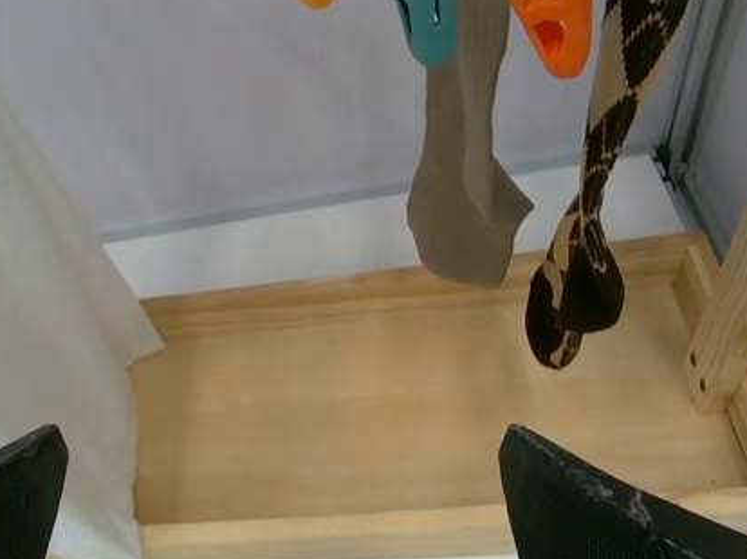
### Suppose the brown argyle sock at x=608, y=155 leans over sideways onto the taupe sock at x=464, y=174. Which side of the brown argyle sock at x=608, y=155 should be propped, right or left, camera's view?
Left

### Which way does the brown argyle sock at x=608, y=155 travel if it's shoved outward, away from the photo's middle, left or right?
Right

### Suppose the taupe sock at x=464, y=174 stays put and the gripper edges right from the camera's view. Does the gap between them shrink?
Yes

